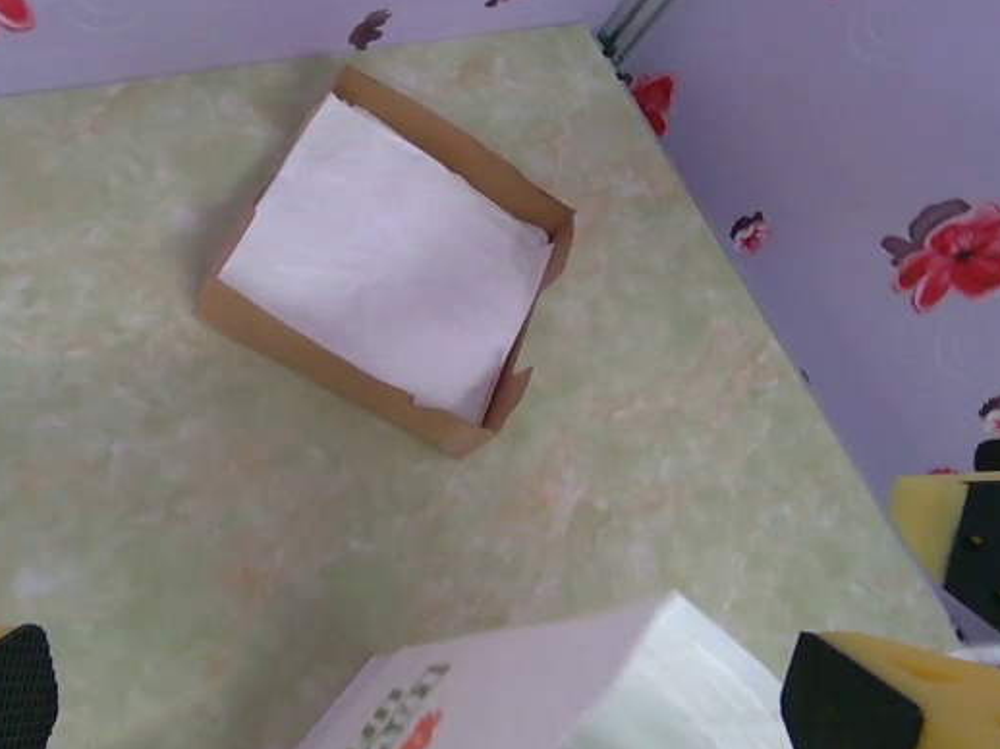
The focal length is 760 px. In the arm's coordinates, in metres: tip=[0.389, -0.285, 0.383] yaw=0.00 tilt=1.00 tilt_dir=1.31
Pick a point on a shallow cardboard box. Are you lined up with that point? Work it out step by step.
Shallow cardboard box: at (224, 309)
Spot straight below the gripper: (163, 705)
Offset right in the picture ≈ 0.000 m
Offset up in the picture ≈ 0.223 m
Picture right, in the arm's axes = (cos(yaw), sin(yaw)) = (cos(0.00), sin(0.00)) = (1.000, 0.000)
Picture up, in the arm's axes = (-sin(yaw), cos(yaw)) = (0.000, 1.000)
Move = offset right × picture right + offset up × picture up = 0.000 × (1.000, 0.000) + 0.223 × (0.000, 1.000) = (0.000, 0.223) m
Target = tip + move = (0.389, -0.285) + (0.000, 0.223) = (0.389, -0.062) m
Distance to move = √(0.000² + 0.223²) = 0.223 m
Lined up (within 0.02 m)? 0.223 ≥ 0.02, so no
